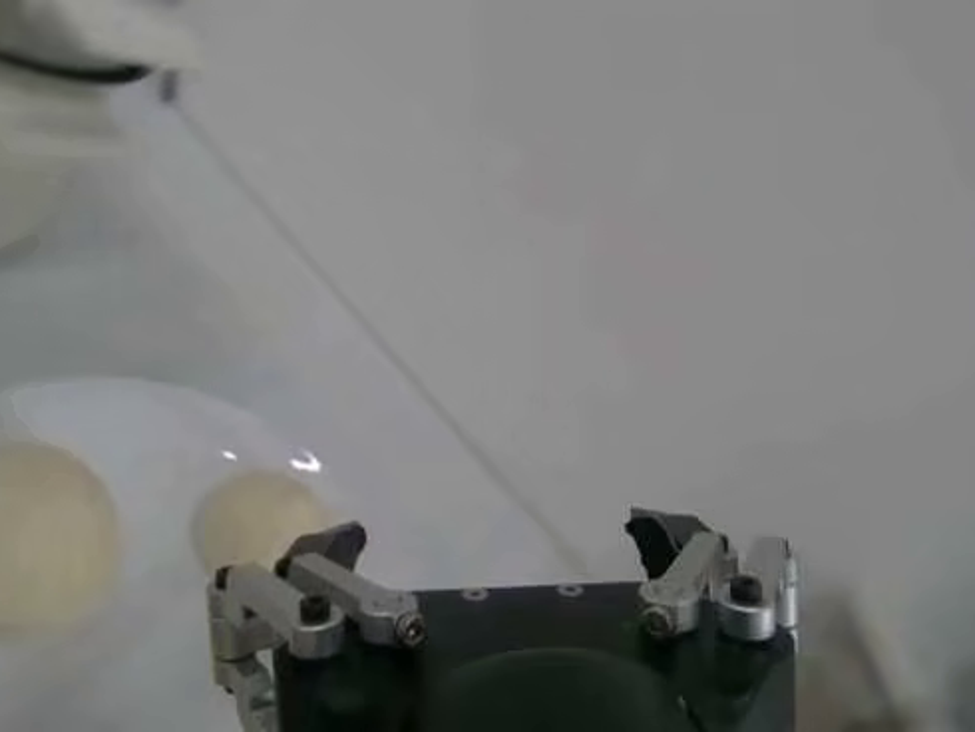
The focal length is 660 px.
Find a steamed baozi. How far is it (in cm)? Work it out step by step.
Position in the image: (6, 534)
Opposite edges: (6, 440), (6, 635)
Span in the image = 635 - 440 = 195 px
Physical span ≈ 9.0 cm
Depth = focal length × physical span / span in the image = 660 × 9.0 / 195 = 30.5 cm
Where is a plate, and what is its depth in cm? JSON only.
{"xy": [122, 410], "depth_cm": 37.6}
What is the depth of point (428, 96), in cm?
60.5
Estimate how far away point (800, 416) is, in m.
0.58
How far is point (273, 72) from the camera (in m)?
0.65
